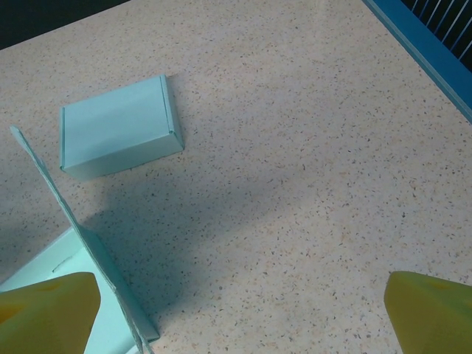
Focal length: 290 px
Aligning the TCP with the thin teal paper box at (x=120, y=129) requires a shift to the left.
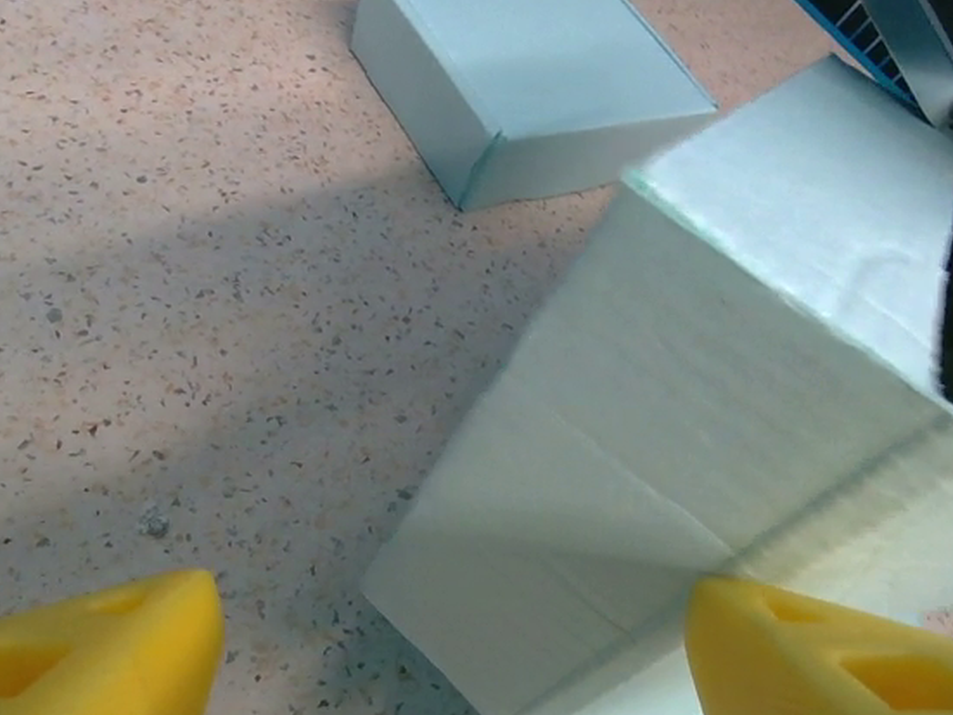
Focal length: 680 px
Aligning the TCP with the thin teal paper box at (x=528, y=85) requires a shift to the right.
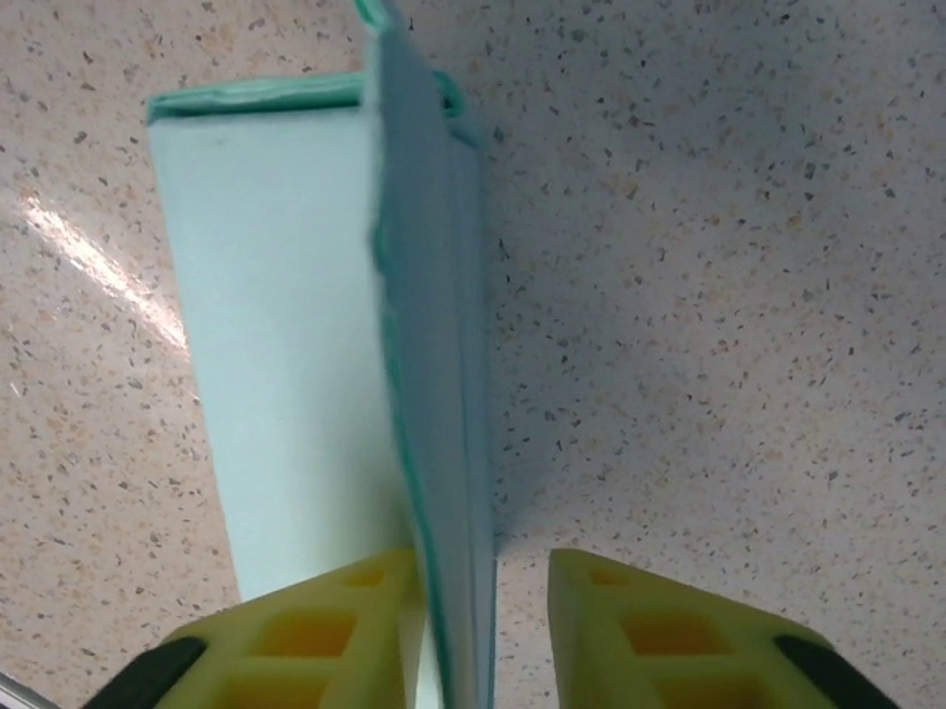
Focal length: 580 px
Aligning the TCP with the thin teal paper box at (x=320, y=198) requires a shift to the left.
